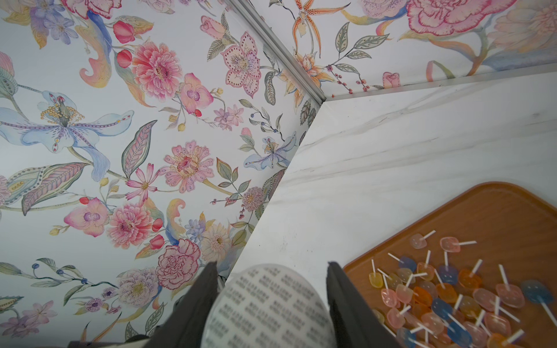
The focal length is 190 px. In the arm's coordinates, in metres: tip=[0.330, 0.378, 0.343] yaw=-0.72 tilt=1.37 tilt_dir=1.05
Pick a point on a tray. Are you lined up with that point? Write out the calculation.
Tray: at (497, 215)
Where the gripper would land, going straight down: (273, 277)
Gap right in the image: about 0.129 m
Gap up in the image: about 0.123 m
Image right, in the arm's axes = (cos(yaw), sin(yaw)) = (cos(-0.72), sin(-0.72)) = (0.752, -0.659)
Image up, in the arm's axes = (-sin(yaw), cos(yaw)) = (0.659, 0.752)
Move = gap right * image right + gap up * image up = 0.129 * (0.752, -0.659) + 0.123 * (0.659, 0.752) = (0.178, 0.007) m
Target = tip + move = (0.330, 0.378) + (0.178, 0.007) = (0.508, 0.385) m
Length of the move = sqrt(0.178^2 + 0.007^2) = 0.178 m
Lined up (within 0.02 m)? 0.178 >= 0.02, so no
